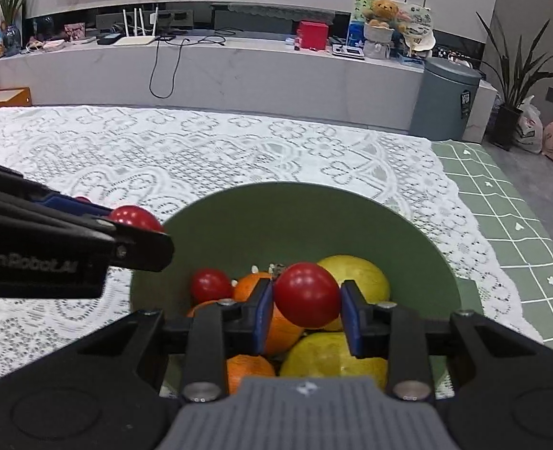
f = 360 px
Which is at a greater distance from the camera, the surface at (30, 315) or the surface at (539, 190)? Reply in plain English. In terms of distance to the camera, between the surface at (30, 315) and the surface at (539, 190) the larger belongs to the surface at (539, 190).
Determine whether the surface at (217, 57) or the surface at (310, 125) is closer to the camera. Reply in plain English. Depth-wise, of the surface at (217, 57) and the surface at (310, 125), the nearer is the surface at (310, 125).
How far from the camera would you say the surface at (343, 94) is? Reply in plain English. Along the camera's viewing axis, the surface at (343, 94) is 1.51m out.
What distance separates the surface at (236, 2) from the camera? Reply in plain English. By my estimate, the surface at (236, 2) is 1.51m from the camera.
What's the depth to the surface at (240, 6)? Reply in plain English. The distance from the camera to the surface at (240, 6) is 1.55m.
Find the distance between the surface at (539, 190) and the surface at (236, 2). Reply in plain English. Taking depth into account, the surface at (539, 190) and the surface at (236, 2) are 1.70m apart.
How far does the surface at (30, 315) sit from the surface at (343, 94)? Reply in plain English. The 3D distance between the surface at (343, 94) and the surface at (30, 315) comes to 1.51m.
